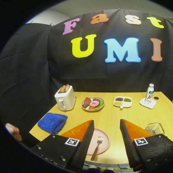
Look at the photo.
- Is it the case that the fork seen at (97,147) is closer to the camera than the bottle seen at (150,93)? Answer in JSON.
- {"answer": true}
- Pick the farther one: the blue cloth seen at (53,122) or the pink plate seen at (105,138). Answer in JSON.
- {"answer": "blue cloth"}
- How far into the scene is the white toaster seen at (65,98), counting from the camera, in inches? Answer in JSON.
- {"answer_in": 23.2}
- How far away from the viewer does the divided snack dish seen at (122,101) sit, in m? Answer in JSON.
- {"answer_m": 0.619}
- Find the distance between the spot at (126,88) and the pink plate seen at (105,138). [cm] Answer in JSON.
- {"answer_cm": 67.6}
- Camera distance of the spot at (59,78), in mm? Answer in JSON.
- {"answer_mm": 1098}
